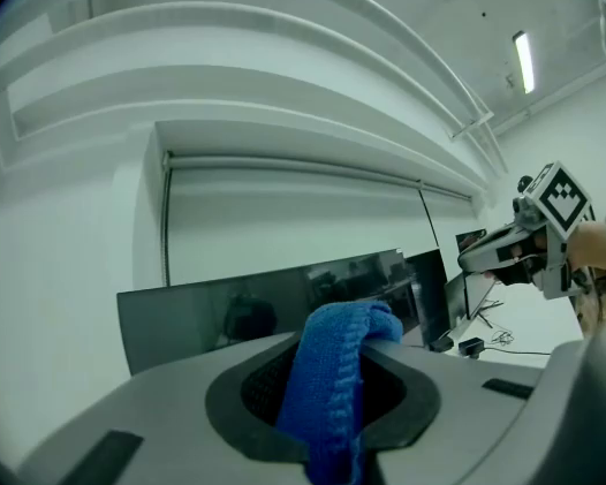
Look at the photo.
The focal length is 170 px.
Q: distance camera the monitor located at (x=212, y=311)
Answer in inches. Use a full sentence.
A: The range from the camera to the monitor located at (x=212, y=311) is 9.8 inches.
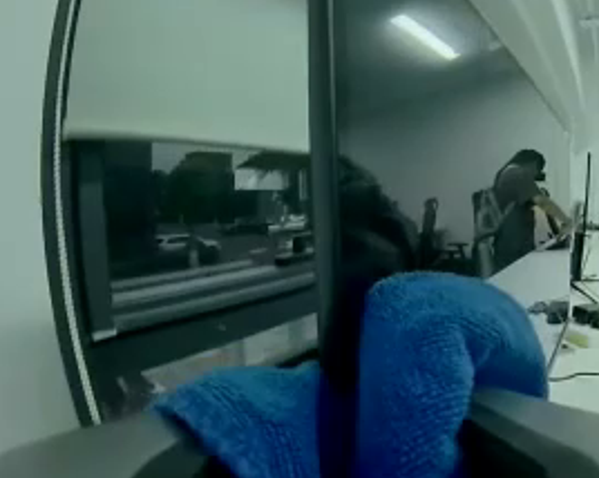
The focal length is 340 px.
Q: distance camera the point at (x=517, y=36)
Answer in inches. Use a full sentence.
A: The range from the camera to the point at (x=517, y=36) is 43.5 inches.
